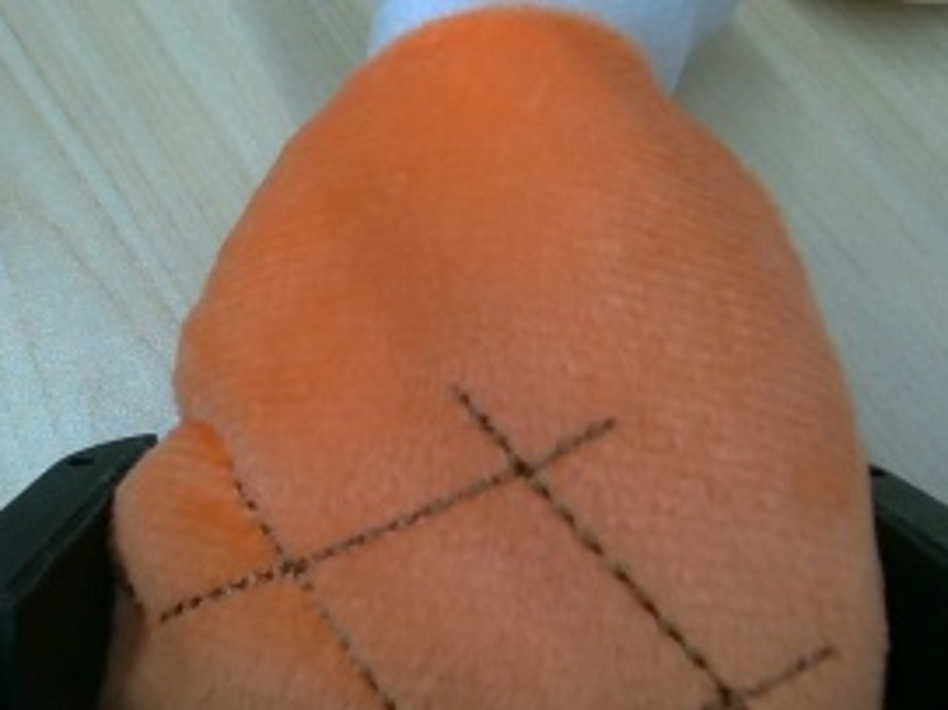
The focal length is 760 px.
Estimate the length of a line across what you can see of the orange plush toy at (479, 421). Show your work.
Actual size ≈ 5.9 cm
Opposite edges: (183, 421), (851, 421)
Size in the image = 851 - 183 = 668 px
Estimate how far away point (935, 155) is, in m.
0.113
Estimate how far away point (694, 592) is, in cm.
5.7
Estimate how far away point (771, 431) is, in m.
0.060
